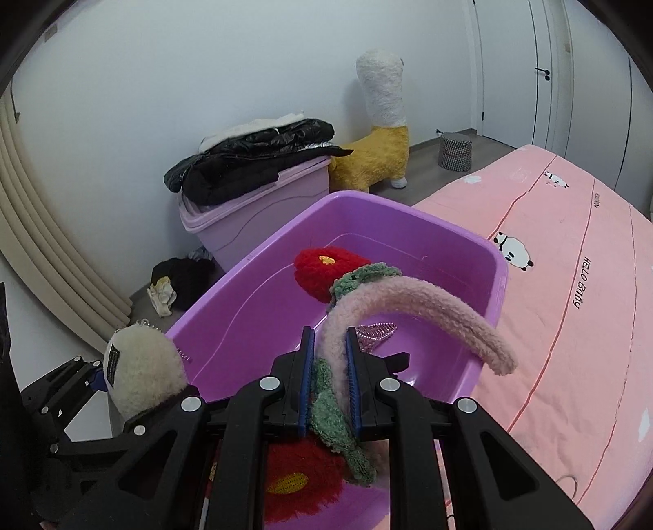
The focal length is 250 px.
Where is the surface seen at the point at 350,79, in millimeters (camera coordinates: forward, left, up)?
(1250, -147, 1295)

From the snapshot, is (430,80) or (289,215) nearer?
(289,215)

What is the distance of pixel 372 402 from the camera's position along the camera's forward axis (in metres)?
0.073

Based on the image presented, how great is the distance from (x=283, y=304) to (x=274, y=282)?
42 millimetres

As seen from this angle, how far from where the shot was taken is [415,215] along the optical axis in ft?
0.941

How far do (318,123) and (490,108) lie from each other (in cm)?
228.8

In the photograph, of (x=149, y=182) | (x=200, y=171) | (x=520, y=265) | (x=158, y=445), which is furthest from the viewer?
(x=149, y=182)

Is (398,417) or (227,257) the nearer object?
(398,417)

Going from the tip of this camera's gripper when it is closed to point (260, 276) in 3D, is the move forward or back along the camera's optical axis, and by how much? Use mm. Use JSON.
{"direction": "forward", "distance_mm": 157}

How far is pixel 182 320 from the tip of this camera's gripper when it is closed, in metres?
0.180

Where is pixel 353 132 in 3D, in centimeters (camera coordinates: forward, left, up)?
(152.6, -17.3, 101.2)

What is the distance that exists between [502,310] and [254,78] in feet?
4.778

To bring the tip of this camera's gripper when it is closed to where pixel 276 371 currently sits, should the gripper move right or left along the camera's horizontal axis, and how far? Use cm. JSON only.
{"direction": "left", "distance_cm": 2.1}

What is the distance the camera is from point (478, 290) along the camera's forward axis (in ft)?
0.858

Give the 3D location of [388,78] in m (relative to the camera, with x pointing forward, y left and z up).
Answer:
(1.020, -0.331, 1.096)

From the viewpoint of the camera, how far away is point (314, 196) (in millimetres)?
1090

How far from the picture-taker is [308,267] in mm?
169

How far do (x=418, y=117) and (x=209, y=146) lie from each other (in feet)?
5.905

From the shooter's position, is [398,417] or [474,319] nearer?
[398,417]

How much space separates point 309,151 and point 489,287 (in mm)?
937

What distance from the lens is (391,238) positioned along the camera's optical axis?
13.09 inches

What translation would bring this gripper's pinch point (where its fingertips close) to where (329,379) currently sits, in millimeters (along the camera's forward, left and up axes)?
(-28, 1, -6)

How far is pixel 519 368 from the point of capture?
0.298 m

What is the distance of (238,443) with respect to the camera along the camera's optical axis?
5.2cm

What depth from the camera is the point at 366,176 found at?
1.301m

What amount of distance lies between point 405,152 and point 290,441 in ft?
5.315

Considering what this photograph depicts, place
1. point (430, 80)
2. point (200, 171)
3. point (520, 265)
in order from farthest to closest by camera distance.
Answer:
point (430, 80) → point (200, 171) → point (520, 265)
